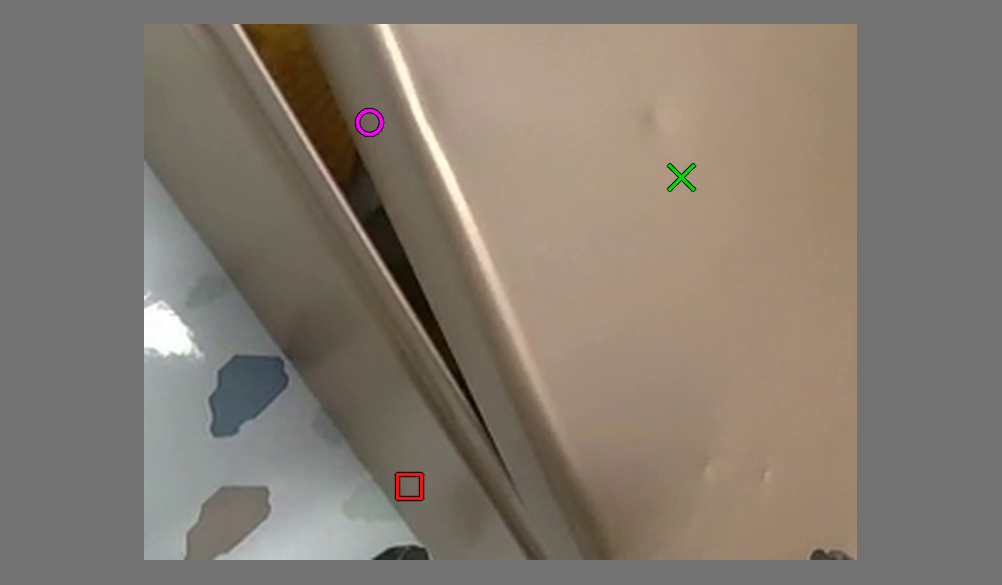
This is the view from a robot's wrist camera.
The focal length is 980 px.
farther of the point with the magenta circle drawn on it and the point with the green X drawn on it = The point with the green X drawn on it.
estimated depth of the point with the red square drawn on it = 0.202 metres.
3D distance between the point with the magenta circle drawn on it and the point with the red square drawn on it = 0.093 metres.
